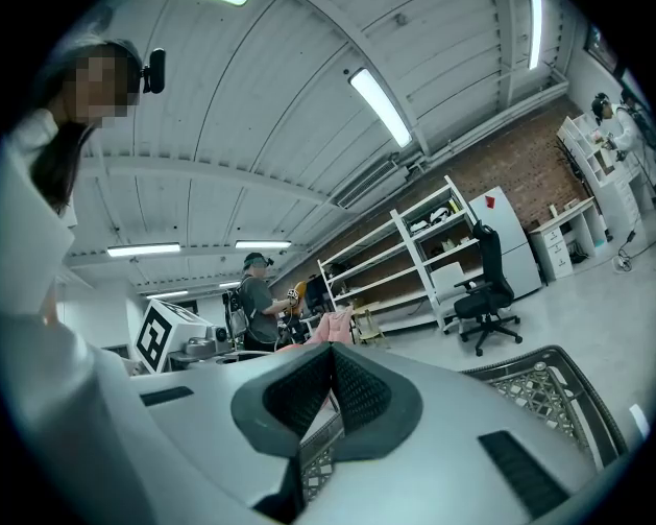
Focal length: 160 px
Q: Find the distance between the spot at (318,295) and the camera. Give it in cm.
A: About 409.7 cm
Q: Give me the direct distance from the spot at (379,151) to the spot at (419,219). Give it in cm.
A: About 138.4 cm
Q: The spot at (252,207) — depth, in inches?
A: About 97.8 in
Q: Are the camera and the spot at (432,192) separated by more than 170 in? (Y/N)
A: N
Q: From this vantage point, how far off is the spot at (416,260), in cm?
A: About 216.5 cm
